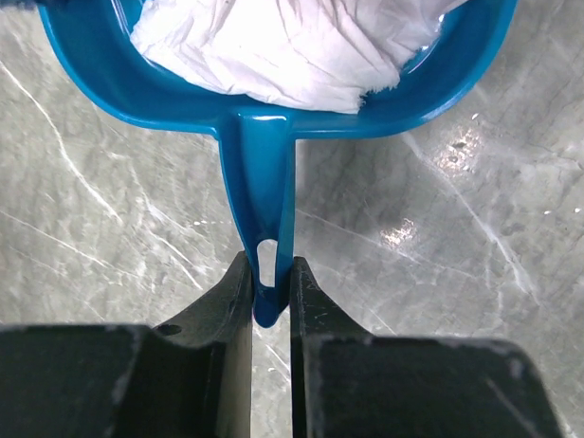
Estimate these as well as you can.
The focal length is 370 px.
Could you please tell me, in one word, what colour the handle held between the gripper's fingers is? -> Blue
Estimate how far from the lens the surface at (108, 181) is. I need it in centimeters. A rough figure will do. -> 19
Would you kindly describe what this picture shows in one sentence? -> A black gripper holds a blue dustpan by its handle, with crumpled white material in the pan, above a grey marble-patterned surface.
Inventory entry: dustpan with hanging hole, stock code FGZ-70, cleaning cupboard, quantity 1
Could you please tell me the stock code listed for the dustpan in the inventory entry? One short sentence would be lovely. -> The dustpan's stock code is FGZ-70.
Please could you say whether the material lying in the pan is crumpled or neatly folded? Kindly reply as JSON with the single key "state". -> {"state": "crumpled"}
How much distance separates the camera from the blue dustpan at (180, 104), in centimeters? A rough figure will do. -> 11
